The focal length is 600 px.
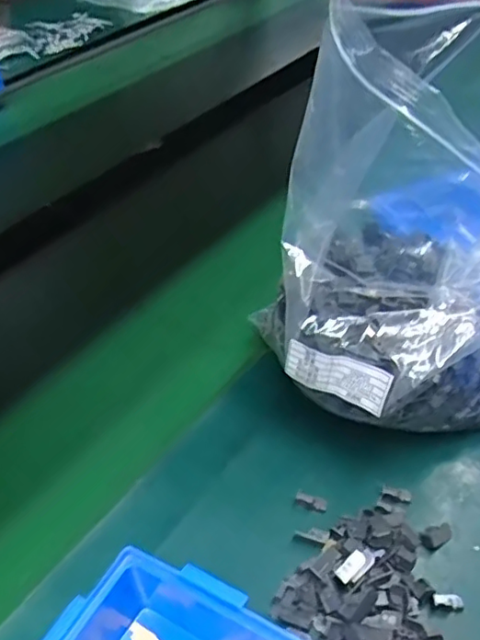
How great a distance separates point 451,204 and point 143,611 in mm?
358

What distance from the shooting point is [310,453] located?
43.4 cm

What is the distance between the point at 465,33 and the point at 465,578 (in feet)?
1.11

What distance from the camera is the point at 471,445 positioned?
0.45 metres

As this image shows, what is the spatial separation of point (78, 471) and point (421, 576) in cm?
34.0

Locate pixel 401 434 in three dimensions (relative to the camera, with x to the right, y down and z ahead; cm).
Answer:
(12.0, 8.5, 43.6)

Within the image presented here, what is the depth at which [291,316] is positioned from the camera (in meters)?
0.40

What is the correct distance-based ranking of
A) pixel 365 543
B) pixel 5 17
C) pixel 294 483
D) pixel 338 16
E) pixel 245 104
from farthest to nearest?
pixel 5 17 > pixel 245 104 > pixel 294 483 > pixel 365 543 > pixel 338 16

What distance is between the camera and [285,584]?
0.36 metres

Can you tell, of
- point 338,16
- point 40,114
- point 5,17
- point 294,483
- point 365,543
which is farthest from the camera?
point 5,17

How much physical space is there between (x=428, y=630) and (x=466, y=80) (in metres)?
0.35

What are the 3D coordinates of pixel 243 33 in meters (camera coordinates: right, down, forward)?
(0.008, -0.469, 1.053)

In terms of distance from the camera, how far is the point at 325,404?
41.5 cm

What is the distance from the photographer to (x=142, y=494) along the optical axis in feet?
1.39

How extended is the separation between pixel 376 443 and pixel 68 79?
809 mm

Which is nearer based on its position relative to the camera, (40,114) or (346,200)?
(346,200)

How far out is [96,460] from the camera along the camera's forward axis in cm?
57.0

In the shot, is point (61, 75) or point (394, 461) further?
point (61, 75)

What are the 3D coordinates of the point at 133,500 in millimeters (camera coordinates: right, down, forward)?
(-75, 128, 420)

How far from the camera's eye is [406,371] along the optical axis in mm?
370

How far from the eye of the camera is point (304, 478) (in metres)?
0.42

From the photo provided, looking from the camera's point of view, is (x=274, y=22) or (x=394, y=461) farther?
(x=274, y=22)

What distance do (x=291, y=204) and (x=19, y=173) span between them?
27.31 inches
